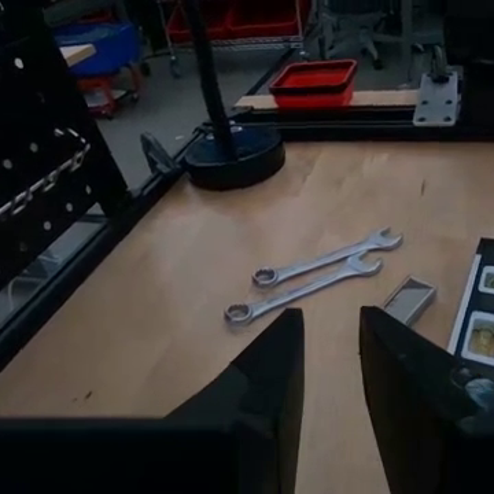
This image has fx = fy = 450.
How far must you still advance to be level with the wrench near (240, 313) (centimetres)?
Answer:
23.1 centimetres.
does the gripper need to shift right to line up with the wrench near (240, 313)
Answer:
No.
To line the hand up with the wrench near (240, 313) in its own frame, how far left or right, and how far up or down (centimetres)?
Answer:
Left: 5.0 centimetres, down: 11.8 centimetres.
